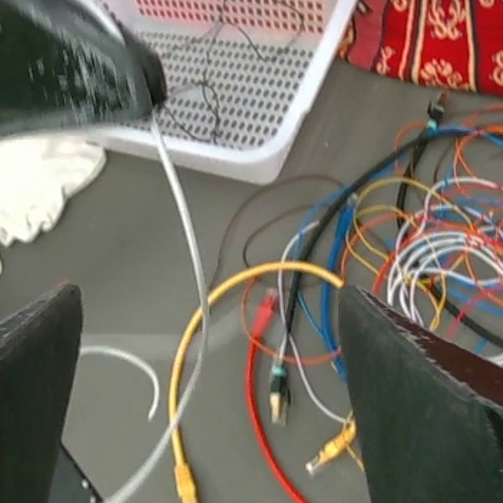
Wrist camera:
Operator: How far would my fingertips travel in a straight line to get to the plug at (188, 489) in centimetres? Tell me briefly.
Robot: Measured at the fingertips, my distance to the plug at (188, 489) is 34.1 cm.
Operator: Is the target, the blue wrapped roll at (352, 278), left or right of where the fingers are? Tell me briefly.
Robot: I can't spot any blue wrapped roll.
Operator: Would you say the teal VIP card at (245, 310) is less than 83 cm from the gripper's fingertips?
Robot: No teal VIP card in view, so I can't say.
